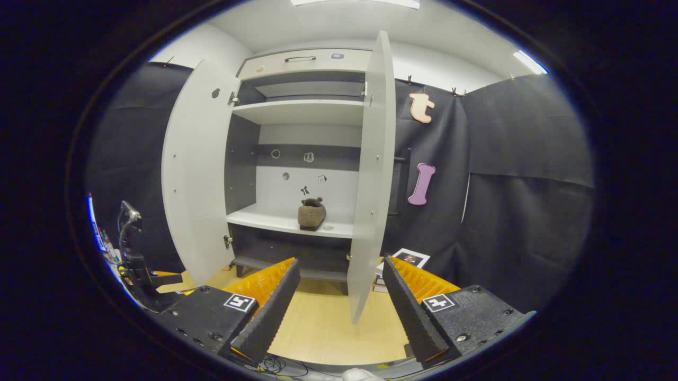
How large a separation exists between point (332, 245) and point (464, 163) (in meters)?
1.010

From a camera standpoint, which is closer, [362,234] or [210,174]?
[362,234]

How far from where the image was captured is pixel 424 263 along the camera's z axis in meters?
0.634

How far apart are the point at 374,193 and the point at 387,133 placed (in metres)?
0.108

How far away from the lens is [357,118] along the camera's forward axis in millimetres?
584

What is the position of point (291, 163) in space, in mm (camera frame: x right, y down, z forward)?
(-229, -164, 769)

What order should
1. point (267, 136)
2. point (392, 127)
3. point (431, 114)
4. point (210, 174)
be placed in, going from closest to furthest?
point (392, 127) < point (210, 174) < point (267, 136) < point (431, 114)

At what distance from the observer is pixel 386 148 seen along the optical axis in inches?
8.68

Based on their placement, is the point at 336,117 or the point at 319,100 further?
the point at 336,117

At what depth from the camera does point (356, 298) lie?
30.3 cm

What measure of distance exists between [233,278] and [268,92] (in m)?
0.964

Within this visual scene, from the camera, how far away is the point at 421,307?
6.6cm

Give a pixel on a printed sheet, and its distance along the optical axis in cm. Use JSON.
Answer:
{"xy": [410, 257], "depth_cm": 69.9}

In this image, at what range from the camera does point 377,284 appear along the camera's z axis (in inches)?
23.78

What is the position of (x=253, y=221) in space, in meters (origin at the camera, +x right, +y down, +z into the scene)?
(-0.299, 0.107, 0.528)

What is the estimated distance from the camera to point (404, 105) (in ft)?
3.088

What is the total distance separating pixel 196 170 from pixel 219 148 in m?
0.133

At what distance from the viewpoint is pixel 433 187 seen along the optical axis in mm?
956
